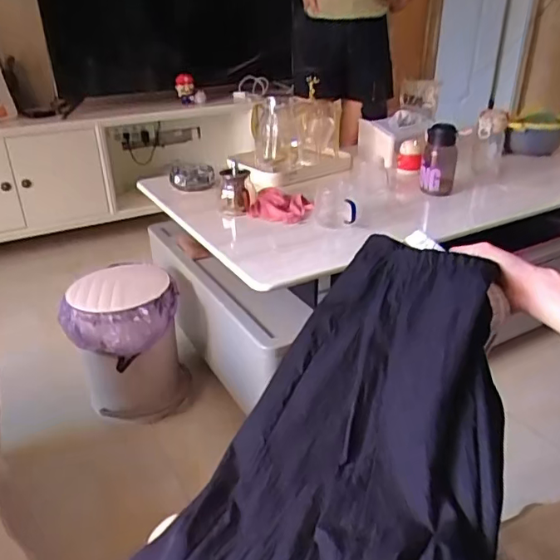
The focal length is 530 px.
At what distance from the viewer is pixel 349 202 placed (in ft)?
3.864

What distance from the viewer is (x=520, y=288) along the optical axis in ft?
1.882

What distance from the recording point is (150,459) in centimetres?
129.5

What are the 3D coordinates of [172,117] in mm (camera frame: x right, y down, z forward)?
(-567, -856, 2766)

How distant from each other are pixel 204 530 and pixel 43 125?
7.434ft

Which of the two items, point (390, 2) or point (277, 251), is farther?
point (390, 2)

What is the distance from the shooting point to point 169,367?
4.419ft

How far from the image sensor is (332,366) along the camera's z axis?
57.3cm

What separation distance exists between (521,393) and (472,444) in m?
1.000

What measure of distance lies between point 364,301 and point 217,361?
848mm

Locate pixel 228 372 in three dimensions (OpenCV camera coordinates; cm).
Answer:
(-12.8, 23.2, 131.6)

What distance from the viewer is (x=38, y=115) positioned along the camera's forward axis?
8.076 ft

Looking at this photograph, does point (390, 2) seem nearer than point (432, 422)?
No

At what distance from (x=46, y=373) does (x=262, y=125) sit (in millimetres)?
1242

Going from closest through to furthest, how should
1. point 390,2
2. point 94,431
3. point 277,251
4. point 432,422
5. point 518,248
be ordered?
1. point 432,422
2. point 277,251
3. point 94,431
4. point 518,248
5. point 390,2

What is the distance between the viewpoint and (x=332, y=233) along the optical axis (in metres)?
1.197

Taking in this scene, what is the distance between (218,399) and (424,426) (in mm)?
920

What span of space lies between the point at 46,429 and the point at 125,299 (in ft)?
1.128

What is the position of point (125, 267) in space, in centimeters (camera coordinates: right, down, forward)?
(-40.0, -3.1, 136.3)

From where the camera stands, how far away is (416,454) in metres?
0.493

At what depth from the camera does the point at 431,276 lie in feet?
1.955

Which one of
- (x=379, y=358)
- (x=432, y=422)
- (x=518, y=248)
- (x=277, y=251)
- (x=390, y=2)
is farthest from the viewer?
(x=390, y=2)

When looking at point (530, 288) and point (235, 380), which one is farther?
point (235, 380)
